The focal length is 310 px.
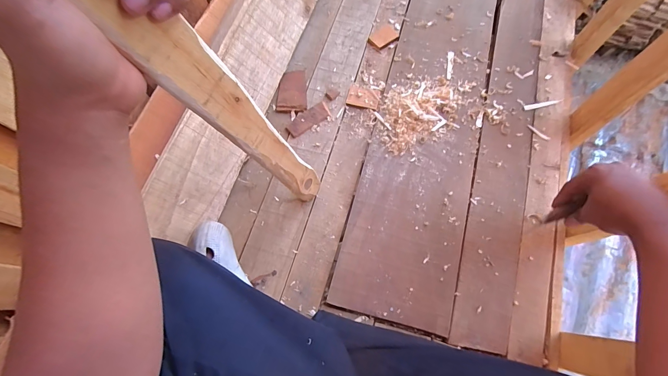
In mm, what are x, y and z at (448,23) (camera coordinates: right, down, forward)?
(255, -369, 695)

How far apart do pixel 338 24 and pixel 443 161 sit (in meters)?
0.39

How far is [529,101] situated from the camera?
613 mm

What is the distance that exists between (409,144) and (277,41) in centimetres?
33.8

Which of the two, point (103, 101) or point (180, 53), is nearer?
point (103, 101)

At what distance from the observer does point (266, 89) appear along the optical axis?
23.74 inches

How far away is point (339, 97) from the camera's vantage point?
0.63 metres

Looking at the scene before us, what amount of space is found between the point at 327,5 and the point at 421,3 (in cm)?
21.6

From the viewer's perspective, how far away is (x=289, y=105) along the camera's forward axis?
0.62 meters

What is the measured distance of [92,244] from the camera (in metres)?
0.21

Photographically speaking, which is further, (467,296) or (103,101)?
(467,296)

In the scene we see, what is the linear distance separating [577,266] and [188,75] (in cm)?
116.3

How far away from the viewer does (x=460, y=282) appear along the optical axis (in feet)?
1.65

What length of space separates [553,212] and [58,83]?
1.835 feet

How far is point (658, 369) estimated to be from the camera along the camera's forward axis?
269 millimetres

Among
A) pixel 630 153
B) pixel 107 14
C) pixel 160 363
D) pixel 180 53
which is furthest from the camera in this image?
pixel 630 153

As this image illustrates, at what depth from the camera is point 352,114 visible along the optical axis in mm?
617

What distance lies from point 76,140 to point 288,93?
475 mm

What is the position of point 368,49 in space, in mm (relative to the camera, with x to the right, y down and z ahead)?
(74, -302, 677)

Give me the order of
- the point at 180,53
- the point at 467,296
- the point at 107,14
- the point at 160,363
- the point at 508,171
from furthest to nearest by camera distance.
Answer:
the point at 508,171
the point at 467,296
the point at 160,363
the point at 180,53
the point at 107,14

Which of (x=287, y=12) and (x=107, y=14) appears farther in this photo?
(x=287, y=12)

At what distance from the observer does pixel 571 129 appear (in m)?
0.60

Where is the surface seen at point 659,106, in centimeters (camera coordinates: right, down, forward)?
(108.8, -27.2, 103.9)
